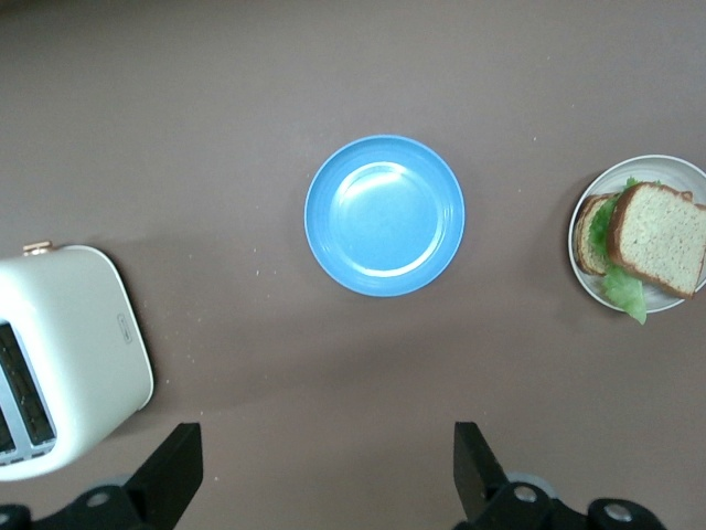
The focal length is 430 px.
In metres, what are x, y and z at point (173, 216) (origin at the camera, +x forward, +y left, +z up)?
(0.552, 0.237, 0.068)

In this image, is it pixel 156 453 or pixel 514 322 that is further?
pixel 514 322

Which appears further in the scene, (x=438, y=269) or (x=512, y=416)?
(x=512, y=416)

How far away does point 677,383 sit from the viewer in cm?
57.7

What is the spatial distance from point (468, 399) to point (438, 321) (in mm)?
117

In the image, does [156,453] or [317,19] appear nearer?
[156,453]

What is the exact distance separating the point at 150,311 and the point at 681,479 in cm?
77.0

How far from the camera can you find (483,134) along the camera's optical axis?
0.534 m

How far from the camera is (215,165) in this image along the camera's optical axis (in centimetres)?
54.3

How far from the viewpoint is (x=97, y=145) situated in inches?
21.27

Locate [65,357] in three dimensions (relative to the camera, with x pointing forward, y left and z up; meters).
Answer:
(0.426, 0.293, -0.088)

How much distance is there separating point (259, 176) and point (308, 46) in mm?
168

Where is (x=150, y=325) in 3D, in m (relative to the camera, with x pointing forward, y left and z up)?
(0.572, 0.277, -0.075)

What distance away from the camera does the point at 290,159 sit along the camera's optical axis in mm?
541

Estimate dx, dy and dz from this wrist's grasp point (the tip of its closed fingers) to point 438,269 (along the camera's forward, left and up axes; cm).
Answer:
(37.4, -11.3, 6.2)

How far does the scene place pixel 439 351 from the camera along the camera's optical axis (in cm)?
57.4

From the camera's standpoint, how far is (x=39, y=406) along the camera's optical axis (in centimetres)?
44.1

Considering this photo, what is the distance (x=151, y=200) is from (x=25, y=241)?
179 mm

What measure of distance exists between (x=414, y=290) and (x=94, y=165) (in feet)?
1.444

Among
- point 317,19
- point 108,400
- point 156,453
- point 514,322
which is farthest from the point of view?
point 514,322

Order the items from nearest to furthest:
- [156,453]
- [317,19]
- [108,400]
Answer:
[156,453] → [108,400] → [317,19]

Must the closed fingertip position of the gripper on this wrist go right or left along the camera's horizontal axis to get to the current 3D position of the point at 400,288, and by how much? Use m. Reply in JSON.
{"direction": "right", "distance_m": 0.067}

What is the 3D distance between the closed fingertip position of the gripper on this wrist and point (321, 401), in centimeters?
43.9

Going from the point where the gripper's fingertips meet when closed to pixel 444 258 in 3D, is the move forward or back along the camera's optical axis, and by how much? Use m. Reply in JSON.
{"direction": "forward", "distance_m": 0.373}

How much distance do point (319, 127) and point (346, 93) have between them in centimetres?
5.4

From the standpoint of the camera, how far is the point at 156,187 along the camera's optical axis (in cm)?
54.7

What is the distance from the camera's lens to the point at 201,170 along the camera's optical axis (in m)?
0.544
